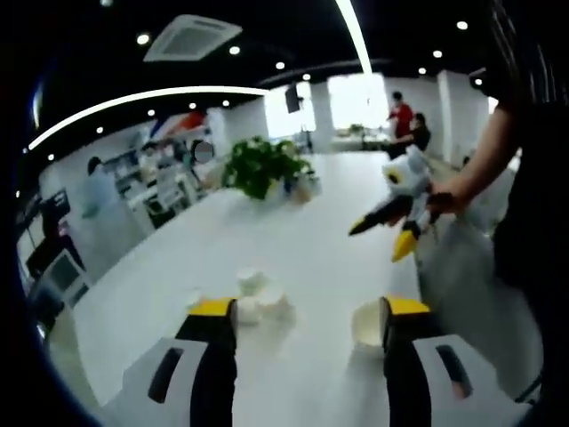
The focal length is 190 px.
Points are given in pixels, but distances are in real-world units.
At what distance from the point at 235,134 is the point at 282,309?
636.3 cm

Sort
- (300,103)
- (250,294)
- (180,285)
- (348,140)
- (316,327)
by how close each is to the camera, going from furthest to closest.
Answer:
(348,140) → (300,103) → (180,285) → (250,294) → (316,327)

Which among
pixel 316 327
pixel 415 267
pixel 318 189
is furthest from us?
pixel 318 189

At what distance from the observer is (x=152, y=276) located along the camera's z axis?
1.578ft

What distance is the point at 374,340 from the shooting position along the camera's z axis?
189 mm

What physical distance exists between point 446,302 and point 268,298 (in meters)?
0.335

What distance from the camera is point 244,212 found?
840mm

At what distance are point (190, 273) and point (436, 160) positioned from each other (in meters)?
5.320

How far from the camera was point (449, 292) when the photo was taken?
26.7 cm

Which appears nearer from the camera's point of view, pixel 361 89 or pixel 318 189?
pixel 318 189

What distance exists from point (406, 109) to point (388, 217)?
12.199 ft

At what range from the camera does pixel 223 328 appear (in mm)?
74

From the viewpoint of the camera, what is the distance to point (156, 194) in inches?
78.36

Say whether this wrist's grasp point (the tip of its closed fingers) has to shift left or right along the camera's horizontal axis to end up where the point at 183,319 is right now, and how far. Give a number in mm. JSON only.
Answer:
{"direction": "left", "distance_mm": 286}

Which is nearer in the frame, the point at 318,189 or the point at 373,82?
the point at 318,189

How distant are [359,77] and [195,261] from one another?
5.459 meters

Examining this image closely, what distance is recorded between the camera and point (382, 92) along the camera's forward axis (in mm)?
3849

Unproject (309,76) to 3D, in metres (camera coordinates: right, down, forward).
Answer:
(0.138, -4.060, 4.263)

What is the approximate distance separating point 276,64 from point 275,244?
477.1 centimetres

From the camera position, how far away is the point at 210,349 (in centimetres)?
5.7

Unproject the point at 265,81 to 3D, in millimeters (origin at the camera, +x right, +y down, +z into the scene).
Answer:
(-1077, -3737, 4072)

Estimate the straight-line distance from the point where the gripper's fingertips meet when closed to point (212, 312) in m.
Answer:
0.062

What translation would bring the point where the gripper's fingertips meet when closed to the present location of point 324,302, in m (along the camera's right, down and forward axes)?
(0.044, 0.122, 0.236)

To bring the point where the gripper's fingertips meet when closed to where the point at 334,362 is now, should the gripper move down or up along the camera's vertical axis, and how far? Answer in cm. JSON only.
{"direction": "down", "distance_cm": 18.4}

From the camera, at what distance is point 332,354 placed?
0.841 ft

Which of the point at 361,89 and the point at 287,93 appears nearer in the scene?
the point at 287,93

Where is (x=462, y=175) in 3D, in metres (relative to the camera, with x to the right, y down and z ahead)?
(0.289, -0.079, 0.250)
